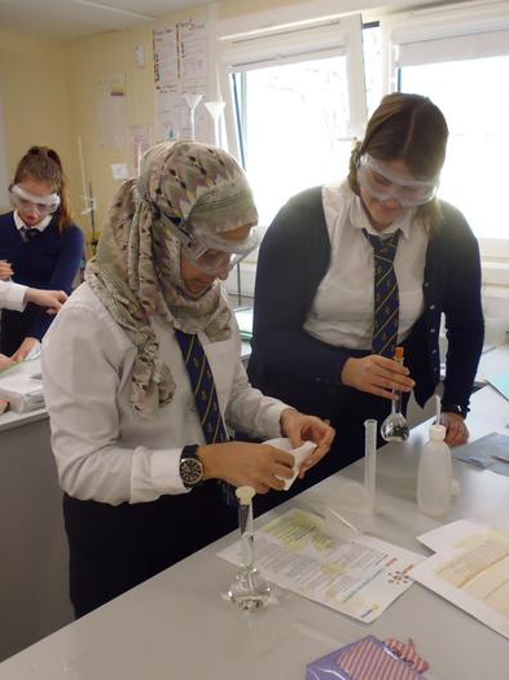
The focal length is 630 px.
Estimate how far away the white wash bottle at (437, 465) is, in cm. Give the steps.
Edges: (435, 424), (434, 517)
Real size ≈ 18.7 cm
Size in pixels = sqrt((435 - 434)^2 + (517 - 424)^2) = 93 px
Depth = focal length * real size / size in pixels = 630 * 18.7 / 93 = 126.7 cm
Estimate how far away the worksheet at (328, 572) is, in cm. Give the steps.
Edges: (254, 532), (405, 592)
Real size ≈ 28.3 cm
Size in pixels = sqrt((405 - 254)^2 + (592 - 532)^2) = 162 px
Depth = focal length * real size / size in pixels = 630 * 28.3 / 162 = 110.1 cm
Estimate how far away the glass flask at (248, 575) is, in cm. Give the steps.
Edges: (253, 489), (240, 608)
Real size ≈ 19.1 cm
Size in pixels = sqrt((253 - 240)^2 + (608 - 489)^2) = 120 px
Depth = focal length * real size / size in pixels = 630 * 19.1 / 120 = 100.3 cm
